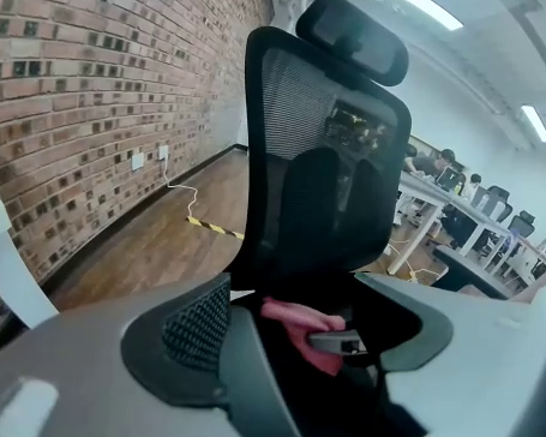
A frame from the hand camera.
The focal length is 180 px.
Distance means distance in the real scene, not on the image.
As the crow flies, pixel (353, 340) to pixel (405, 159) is 0.486m.
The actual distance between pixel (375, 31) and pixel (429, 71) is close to 3.163m.
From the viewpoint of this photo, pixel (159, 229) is 1.072m away.
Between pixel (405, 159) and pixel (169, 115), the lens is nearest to pixel (405, 159).
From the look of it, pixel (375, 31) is 0.273m from the camera.
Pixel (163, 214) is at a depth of 1.191m.
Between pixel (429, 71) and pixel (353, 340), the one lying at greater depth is pixel (429, 71).
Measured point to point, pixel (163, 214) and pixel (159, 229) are 0.162m apart.
